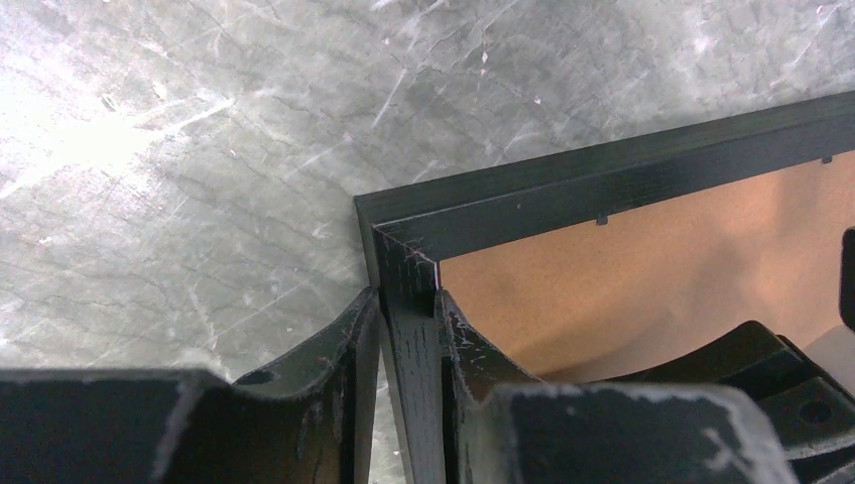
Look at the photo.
side shift to align with the black frame bar at (432, 221): right by 0.8 cm
the black frame bar at (432, 221) distance from viewpoint: 13.6 cm
